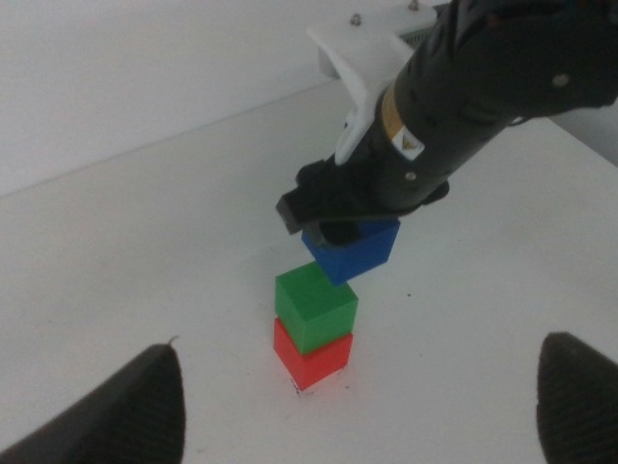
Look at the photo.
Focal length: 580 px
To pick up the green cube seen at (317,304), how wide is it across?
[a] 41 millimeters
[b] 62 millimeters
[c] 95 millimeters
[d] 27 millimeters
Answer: [b] 62 millimeters
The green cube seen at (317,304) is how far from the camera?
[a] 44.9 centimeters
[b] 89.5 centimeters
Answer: [a] 44.9 centimeters
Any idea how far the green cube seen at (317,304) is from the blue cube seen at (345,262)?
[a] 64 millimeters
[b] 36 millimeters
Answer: [a] 64 millimeters
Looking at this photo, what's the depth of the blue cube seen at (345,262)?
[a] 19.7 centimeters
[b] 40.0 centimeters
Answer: [b] 40.0 centimeters
